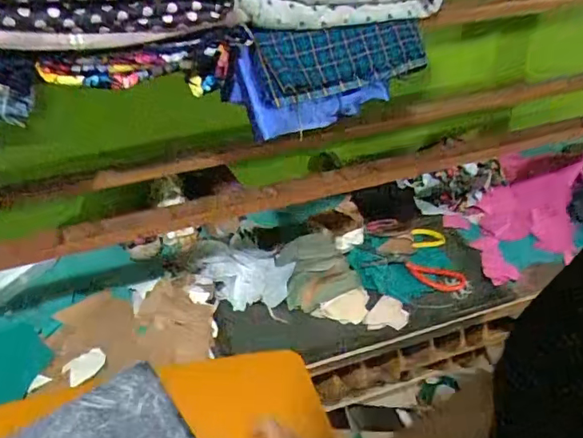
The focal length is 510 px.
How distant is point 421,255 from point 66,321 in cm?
64.6

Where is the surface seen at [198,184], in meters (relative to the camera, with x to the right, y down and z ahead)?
(-0.189, -0.070, 1.052)

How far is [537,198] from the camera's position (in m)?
1.087

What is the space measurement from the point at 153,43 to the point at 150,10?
39 millimetres

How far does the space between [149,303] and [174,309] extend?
56mm

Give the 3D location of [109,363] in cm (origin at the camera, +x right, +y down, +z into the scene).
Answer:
(-30.6, 24.1, 86.1)

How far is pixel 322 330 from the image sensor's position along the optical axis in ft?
2.832

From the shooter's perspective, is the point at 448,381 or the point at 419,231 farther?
the point at 448,381

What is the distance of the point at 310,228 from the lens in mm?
1097

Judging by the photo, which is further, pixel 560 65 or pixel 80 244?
pixel 560 65

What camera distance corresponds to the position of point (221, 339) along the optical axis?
0.875 m

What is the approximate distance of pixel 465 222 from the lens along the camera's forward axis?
1.076 meters

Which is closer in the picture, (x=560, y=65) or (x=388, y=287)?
(x=388, y=287)

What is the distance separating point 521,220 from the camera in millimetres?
1065

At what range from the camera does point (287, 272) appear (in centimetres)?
92.9

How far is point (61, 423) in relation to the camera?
2.078ft

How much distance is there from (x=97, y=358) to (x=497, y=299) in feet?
2.298

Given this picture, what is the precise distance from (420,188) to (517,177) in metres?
0.209

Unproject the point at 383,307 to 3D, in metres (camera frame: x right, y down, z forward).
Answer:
(0.163, 0.156, 0.904)

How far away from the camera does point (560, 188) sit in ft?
3.560

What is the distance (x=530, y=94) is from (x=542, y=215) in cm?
28.3

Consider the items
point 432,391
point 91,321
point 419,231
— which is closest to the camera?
point 91,321

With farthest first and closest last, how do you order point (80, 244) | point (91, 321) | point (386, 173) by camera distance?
point (91, 321) → point (386, 173) → point (80, 244)
